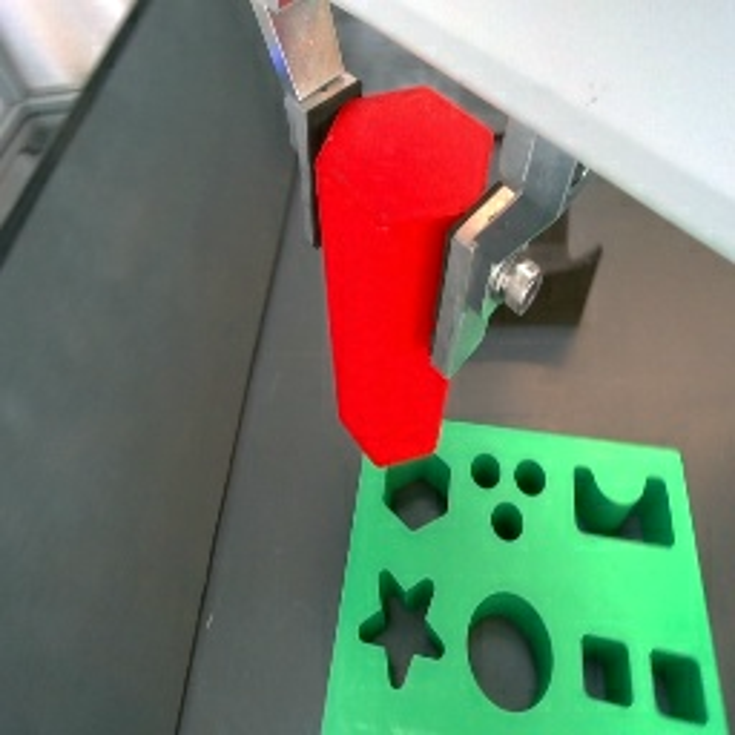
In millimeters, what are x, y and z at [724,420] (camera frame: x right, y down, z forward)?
(310, 32, 377)

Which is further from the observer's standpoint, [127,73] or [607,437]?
[127,73]

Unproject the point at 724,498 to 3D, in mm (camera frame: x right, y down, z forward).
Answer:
(289, 76, 351)

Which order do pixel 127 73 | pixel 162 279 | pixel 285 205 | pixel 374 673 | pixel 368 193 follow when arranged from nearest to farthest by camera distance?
1. pixel 368 193
2. pixel 374 673
3. pixel 162 279
4. pixel 127 73
5. pixel 285 205

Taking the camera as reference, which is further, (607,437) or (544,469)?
(607,437)

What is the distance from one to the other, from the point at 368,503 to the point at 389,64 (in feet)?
1.436

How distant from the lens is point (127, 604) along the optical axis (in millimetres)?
329

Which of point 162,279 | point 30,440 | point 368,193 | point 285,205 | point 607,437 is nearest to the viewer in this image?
point 368,193

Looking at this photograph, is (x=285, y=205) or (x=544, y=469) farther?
(x=285, y=205)

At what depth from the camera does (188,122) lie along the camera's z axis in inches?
19.20

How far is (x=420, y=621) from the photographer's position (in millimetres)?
340

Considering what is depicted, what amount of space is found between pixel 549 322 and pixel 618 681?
0.243 m

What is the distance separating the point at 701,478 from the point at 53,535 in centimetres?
49.3

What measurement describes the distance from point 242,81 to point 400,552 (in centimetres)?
47.9

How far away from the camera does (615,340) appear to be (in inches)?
16.74

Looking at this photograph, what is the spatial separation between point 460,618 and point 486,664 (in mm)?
53

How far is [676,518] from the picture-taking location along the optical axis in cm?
30.3

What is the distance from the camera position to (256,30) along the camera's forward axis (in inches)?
23.33

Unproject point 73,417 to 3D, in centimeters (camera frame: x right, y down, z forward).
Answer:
(-21.6, 2.7, 33.8)

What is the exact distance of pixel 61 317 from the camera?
1.153 feet

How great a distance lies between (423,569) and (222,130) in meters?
0.426

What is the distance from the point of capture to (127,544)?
34.0 cm

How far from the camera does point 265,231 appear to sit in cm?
52.5
